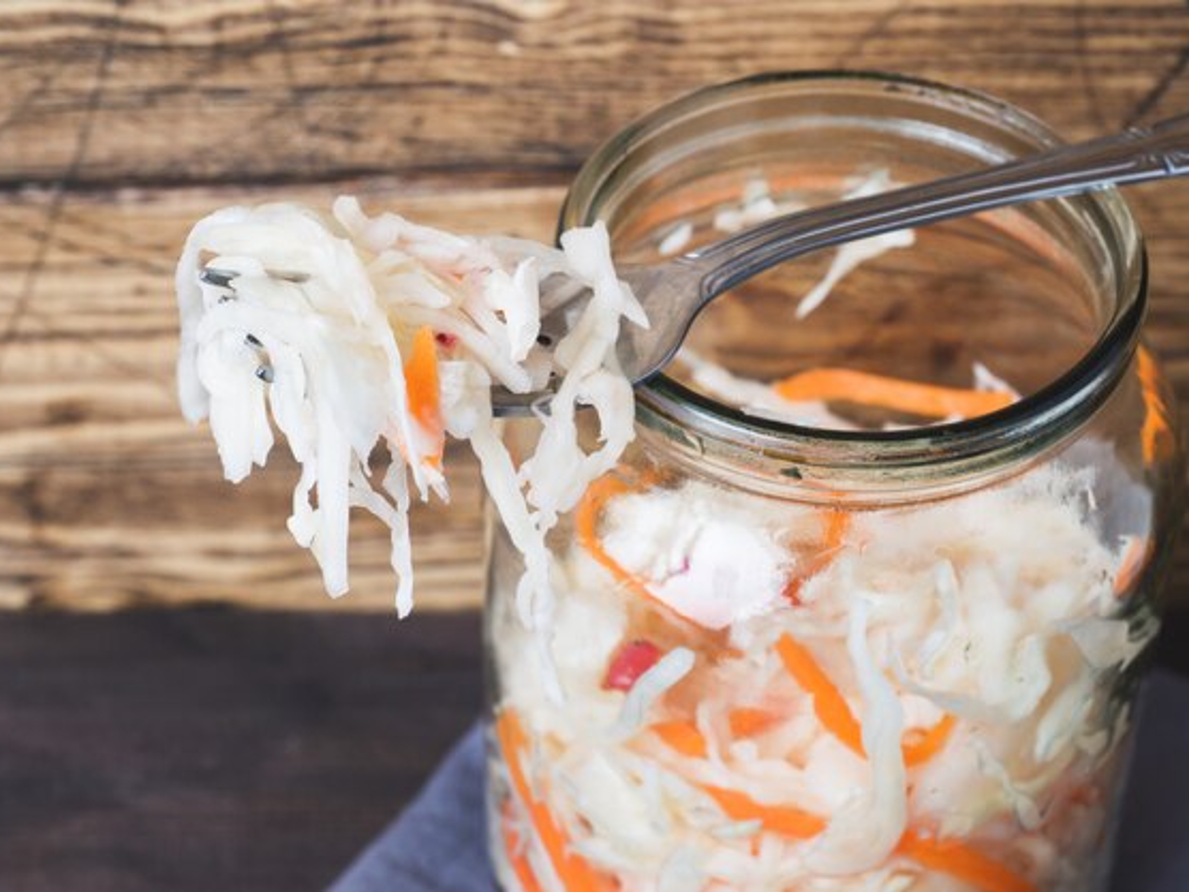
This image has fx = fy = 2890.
Question: What is the distance between the shredded cabbage at x=356, y=347 and the spot at x=142, y=217, measured point to point? Use cm.
Answer: 15.4 centimeters

Question: Which would the camera see as farther away: the jar mouth or the shredded carrot at x=890, y=392?
Answer: The shredded carrot

Question: Let me know the depth of the shredded cabbage at x=356, y=347. Use cm.
Answer: 38.4 centimeters

Question: Find the distance between the spot at x=223, y=709 and the camera. Use cm.
Answer: 56.9 centimeters

Question: At what distance from the camera does the spot at x=129, y=253 appear? Use cm.
Answer: 53.4 centimeters

Question: Can you estimate how far the shredded carrot at x=890, y=392 is from the jar mouth at x=884, y=443? Use cm.
Answer: 11.5 centimeters

Question: Tell me the distance between the camera and the spot at x=343, y=614. Use cm.
Answer: 59.4 centimeters

Question: Not the pixel distance, the real one: how far is the spot at x=129, y=253 from the spot at x=223, y=709? Use cm.
Answer: 9.5 centimeters

